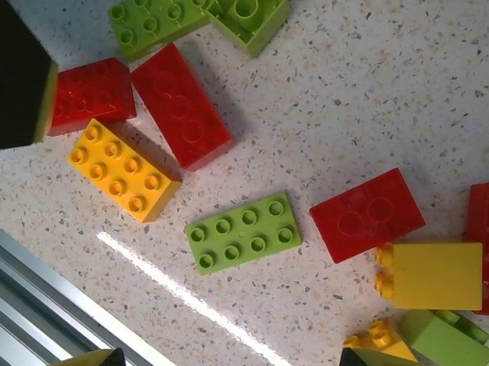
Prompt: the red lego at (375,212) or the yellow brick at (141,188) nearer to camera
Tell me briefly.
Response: Going with the red lego.

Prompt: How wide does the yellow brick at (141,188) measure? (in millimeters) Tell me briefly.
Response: About 29 mm across.

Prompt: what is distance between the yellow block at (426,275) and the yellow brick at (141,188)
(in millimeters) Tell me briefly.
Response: Looks like 157 mm.

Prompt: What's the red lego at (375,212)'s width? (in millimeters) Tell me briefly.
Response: Approximately 31 mm.

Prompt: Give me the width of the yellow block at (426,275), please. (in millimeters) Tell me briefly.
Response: About 31 mm across.

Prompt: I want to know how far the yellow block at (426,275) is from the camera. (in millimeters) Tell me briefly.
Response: Looks like 173 mm.

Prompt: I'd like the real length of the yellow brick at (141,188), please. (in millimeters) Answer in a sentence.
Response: I'd say 65 mm.

